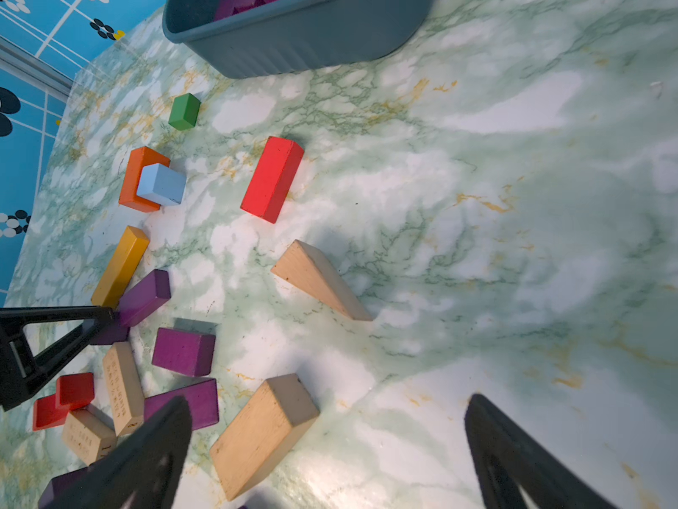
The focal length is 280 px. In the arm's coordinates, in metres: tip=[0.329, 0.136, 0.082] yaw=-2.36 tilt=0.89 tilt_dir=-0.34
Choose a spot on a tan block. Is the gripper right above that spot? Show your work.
Tan block: at (280, 412)
Going straight down, the gripper lands at: (384, 386)
Gap right in the image ≈ -0.049 m
Gap up in the image ≈ -0.012 m
Image right, in the arm's axes = (cos(yaw), sin(yaw)) = (cos(-2.36), sin(-2.36)) = (-0.710, -0.704)
Image up, in the arm's axes = (-sin(yaw), cos(yaw)) = (0.704, -0.710)
Move = gap right * image right + gap up * image up = -0.049 * (-0.710, -0.704) + (-0.012) * (0.704, -0.710) = (0.026, 0.043) m
New position = tip + move = (0.329, 0.136) + (0.026, 0.043) = (0.355, 0.179) m
Length of the move = sqrt(0.026^2 + 0.043^2) = 0.050 m
Lined up (within 0.02 m)? 0.050 >= 0.02, so no
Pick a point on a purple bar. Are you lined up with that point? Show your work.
Purple bar: at (184, 350)
Going straight down, the gripper lands at: (384, 386)
Gap right in the image ≈ -0.153 m
Gap up in the image ≈ 0.016 m
Image right, in the arm's axes = (cos(yaw), sin(yaw)) = (cos(-2.36), sin(-2.36)) = (-0.710, -0.704)
Image up, in the arm's axes = (-sin(yaw), cos(yaw)) = (0.704, -0.710)
Move = gap right * image right + gap up * image up = -0.153 * (-0.710, -0.704) + 0.016 * (0.704, -0.710) = (0.120, 0.096) m
New position = tip + move = (0.329, 0.136) + (0.120, 0.096) = (0.449, 0.232) m
Length of the move = sqrt(0.120^2 + 0.096^2) = 0.154 m
Lined up (within 0.02 m)? 0.154 >= 0.02, so no
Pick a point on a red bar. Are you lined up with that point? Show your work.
Red bar: at (283, 154)
Going straight down, the gripper lands at: (384, 386)
Gap right in the image ≈ -0.062 m
Gap up in the image ≈ 0.149 m
Image right, in the arm's axes = (cos(yaw), sin(yaw)) = (cos(-2.36), sin(-2.36)) = (-0.710, -0.704)
Image up, in the arm's axes = (-sin(yaw), cos(yaw)) = (0.704, -0.710)
Move = gap right * image right + gap up * image up = -0.062 * (-0.710, -0.704) + 0.149 * (0.704, -0.710) = (0.149, -0.062) m
New position = tip + move = (0.329, 0.136) + (0.149, -0.062) = (0.478, 0.074) m
Length of the move = sqrt(0.149^2 + (-0.062)^2) = 0.161 m
Lined up (within 0.02 m)? 0.161 >= 0.02, so no
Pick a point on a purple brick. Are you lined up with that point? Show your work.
Purple brick: at (147, 295)
Going straight down, the gripper lands at: (384, 386)
Gap right in the image ≈ -0.217 m
Gap up in the image ≈ 0.061 m
Image right, in the arm's axes = (cos(yaw), sin(yaw)) = (cos(-2.36), sin(-2.36)) = (-0.710, -0.704)
Image up, in the arm's axes = (-sin(yaw), cos(yaw)) = (0.704, -0.710)
Move = gap right * image right + gap up * image up = -0.217 * (-0.710, -0.704) + 0.061 * (0.704, -0.710) = (0.197, 0.109) m
New position = tip + move = (0.329, 0.136) + (0.197, 0.109) = (0.526, 0.245) m
Length of the move = sqrt(0.197^2 + 0.109^2) = 0.225 m
Lined up (within 0.02 m)? 0.225 >= 0.02, so no
